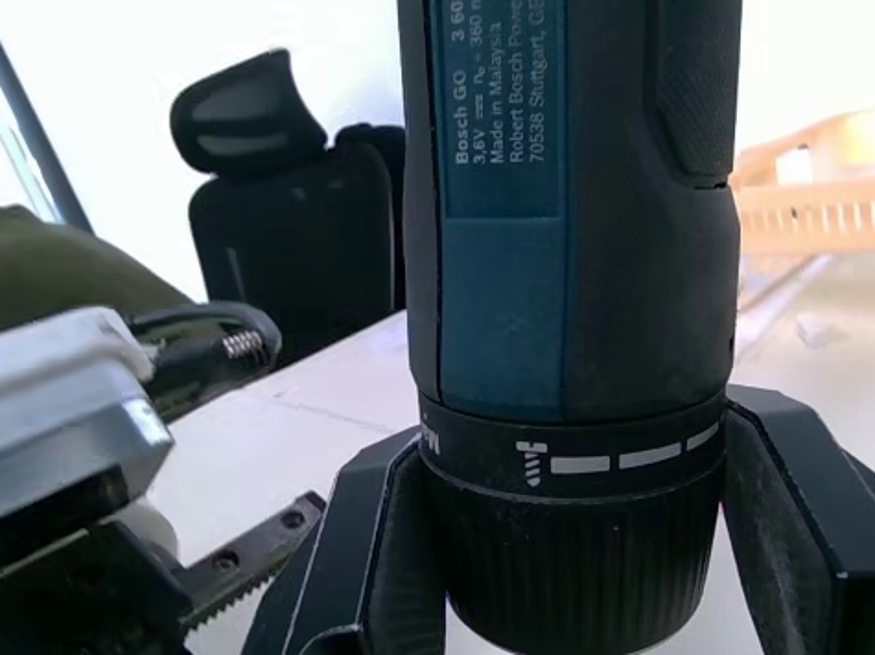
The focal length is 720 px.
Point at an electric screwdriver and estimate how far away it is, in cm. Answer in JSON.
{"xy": [571, 80], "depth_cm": 6.3}
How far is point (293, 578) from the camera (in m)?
0.067
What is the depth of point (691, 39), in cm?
6.5
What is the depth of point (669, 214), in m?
0.068
